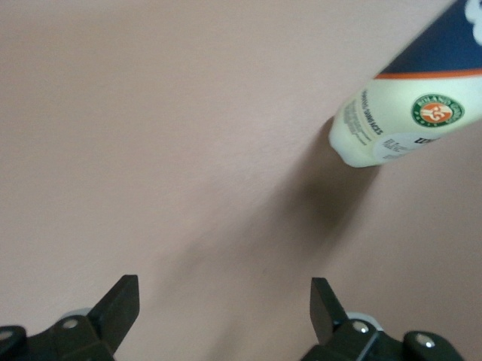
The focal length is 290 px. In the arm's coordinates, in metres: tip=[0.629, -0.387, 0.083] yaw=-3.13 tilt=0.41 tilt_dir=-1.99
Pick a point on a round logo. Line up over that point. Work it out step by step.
Round logo: at (434, 110)
Where the gripper would land: (213, 285)
Gap right in the picture ≈ 0.132 m
Gap up in the picture ≈ 0.107 m
Picture right, in the arm's axes = (cos(yaw), sin(yaw)) = (cos(-3.13), sin(-3.13)) = (-1.000, -0.012)
Picture up, in the arm's axes = (-sin(yaw), cos(yaw)) = (0.012, -1.000)
Move = gap right × picture right + gap up × picture up = 0.132 × (-1.000, -0.012) + 0.107 × (0.012, -1.000) = (-0.131, -0.109) m
Target = tip + move = (0.629, -0.387) + (-0.131, -0.109) = (0.498, -0.496) m
Length of the move = √((-0.131)² + (-0.109)²) = 0.170 m
Lined up before the move (within 0.02 m)? 0.170 ≥ 0.02, so no
